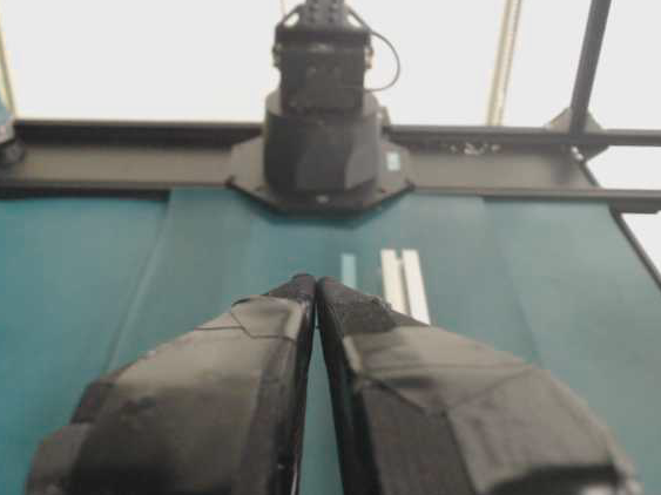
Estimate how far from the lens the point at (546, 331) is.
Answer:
I'd estimate 62.7 centimetres.
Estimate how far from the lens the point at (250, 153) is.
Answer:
I'd estimate 84.2 centimetres.
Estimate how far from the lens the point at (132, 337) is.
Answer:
I'd estimate 60.2 centimetres.
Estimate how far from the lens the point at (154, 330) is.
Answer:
I'd estimate 60.9 centimetres.
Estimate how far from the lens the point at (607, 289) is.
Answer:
I'd estimate 68.5 centimetres.
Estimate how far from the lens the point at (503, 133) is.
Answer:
I'd estimate 92.9 centimetres.
